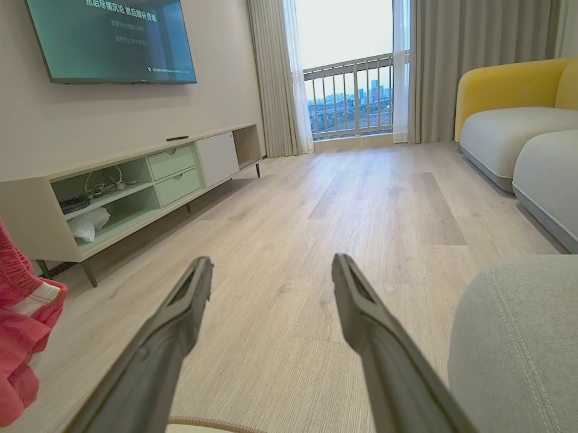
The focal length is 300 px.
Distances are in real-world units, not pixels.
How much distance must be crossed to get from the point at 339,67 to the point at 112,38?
2.537 meters

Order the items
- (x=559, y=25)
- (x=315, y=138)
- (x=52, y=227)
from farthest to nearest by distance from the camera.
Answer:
(x=315, y=138) > (x=559, y=25) > (x=52, y=227)

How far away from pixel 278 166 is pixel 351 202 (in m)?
1.483

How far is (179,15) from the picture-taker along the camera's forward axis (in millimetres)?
2079

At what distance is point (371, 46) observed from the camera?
3.269m

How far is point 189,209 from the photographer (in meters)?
2.000

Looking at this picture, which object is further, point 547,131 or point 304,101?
point 304,101

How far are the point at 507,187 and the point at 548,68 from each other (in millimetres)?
1251

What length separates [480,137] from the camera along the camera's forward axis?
1.912m

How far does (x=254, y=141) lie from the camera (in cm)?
268.5

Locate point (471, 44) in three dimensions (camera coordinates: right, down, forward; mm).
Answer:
(1729, -1633, 2882)

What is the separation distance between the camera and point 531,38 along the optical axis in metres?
2.728

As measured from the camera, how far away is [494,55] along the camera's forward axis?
2.868 m

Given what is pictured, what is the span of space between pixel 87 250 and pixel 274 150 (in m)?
2.839

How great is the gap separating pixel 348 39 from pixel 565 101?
209.8 cm

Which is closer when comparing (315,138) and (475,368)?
(475,368)

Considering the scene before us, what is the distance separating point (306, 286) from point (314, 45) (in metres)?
3.211

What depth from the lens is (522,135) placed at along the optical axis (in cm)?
146.0

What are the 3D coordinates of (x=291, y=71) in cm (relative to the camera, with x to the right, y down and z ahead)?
(3.2, -165.9, 341.8)

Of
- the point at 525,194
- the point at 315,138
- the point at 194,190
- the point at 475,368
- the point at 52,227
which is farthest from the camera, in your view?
the point at 315,138

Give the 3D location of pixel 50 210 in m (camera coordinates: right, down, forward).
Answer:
(-0.887, -0.021, 1.045)

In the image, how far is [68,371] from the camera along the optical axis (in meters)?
0.803
